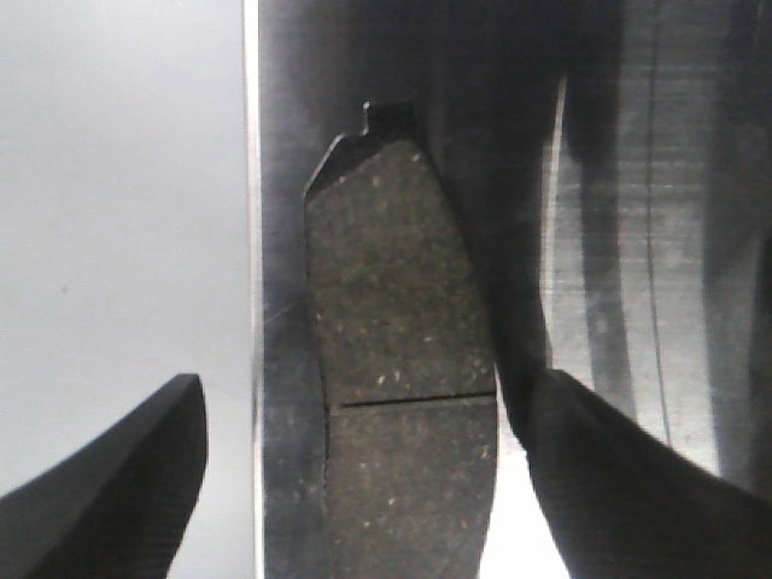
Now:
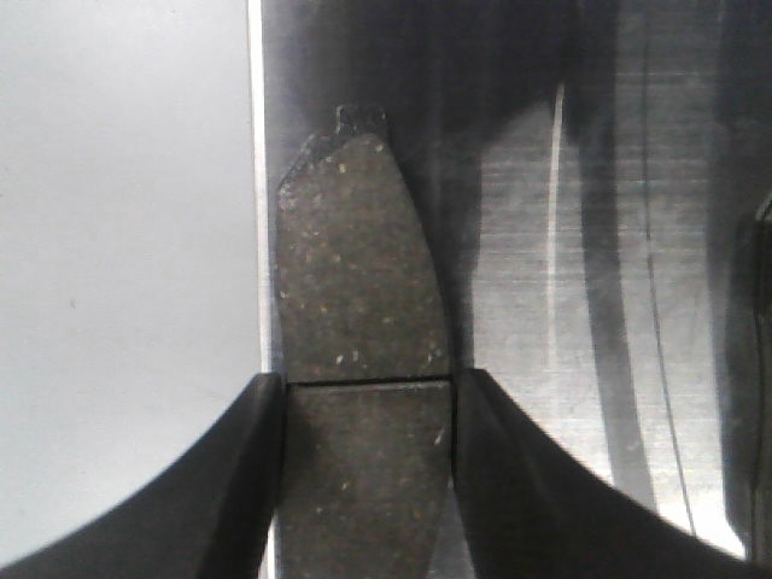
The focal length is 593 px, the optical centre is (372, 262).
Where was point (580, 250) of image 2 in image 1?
[579, 258]
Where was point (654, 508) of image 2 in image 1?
hidden
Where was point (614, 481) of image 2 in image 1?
hidden
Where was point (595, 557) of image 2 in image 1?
on the gripper
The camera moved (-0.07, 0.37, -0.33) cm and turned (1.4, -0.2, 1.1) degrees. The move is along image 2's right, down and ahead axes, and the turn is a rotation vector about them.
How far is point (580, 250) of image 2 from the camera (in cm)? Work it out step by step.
In image 1: (579, 258)
Lens distortion: small
Corrected for the turn = (579, 258) rotated by (-1.4, 0.2, -1.1) degrees = (581, 268)
Parallax in y = 268 - 250 = 18 px
Pixels from centre = 268 - 262 = 6 px
Depth = (focal length * move down - pixels from centre * move ahead) / parallax = (593 * 0.37 - 6 * (-0.33)) / 18 = (219.41 - (-1.98)) / 18 = 221.39 / 18 = 12.3 cm
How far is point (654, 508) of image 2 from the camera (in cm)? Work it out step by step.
In image 1: hidden, so can't triangulate
Depth: about 13.6 cm
